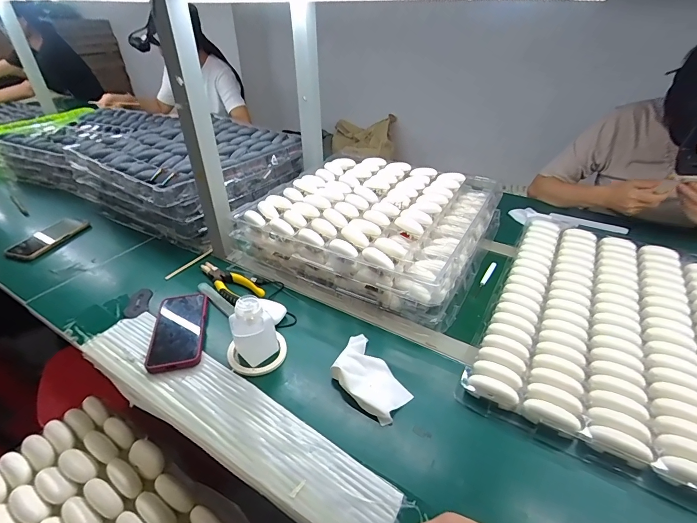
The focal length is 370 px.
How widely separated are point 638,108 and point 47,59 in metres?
2.500

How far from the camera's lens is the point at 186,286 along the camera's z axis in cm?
73.5

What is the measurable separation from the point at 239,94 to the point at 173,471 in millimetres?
1437

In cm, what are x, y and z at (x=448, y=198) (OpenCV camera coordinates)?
(22.4, -14.0, 81.4)

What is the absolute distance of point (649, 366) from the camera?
539mm

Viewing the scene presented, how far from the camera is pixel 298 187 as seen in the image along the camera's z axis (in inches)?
33.60

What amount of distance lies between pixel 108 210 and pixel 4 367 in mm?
606

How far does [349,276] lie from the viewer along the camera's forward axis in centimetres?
67.1

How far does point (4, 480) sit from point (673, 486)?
884 millimetres

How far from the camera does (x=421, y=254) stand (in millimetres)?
676

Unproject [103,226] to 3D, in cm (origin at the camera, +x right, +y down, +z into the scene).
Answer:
(-62.2, -8.8, 92.7)

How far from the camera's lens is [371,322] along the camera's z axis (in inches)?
25.55

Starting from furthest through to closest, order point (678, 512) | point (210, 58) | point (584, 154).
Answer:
point (210, 58) → point (584, 154) → point (678, 512)

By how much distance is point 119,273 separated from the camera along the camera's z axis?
783 millimetres

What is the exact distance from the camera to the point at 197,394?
529 millimetres

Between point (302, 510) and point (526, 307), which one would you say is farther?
point (526, 307)

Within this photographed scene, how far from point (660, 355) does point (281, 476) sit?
57.6cm

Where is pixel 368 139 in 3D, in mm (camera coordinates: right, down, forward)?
(103, -624, 1875)

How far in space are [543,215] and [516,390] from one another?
542mm

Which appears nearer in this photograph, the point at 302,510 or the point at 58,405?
the point at 302,510

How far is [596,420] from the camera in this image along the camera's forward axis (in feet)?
1.515

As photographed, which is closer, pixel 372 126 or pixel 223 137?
pixel 223 137

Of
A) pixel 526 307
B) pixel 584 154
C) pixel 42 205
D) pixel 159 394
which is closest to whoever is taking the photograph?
pixel 159 394
